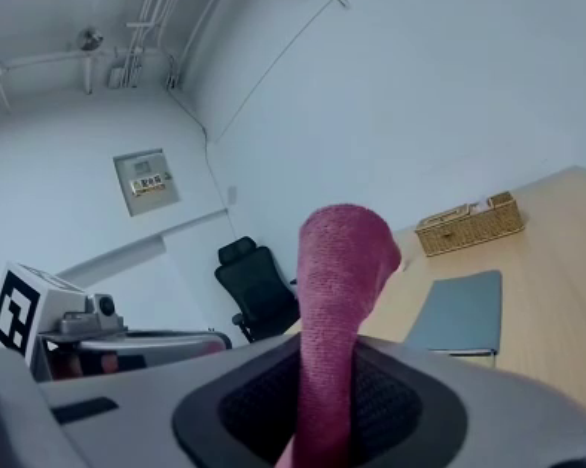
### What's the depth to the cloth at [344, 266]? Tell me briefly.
Somewhere near 10.1 cm.

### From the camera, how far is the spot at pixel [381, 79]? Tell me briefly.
Roughly 95.8 cm from the viewpoint.

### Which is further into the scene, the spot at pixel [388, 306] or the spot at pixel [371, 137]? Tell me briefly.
The spot at pixel [371, 137].

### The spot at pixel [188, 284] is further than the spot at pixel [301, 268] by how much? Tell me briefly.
178.4 cm more distance.

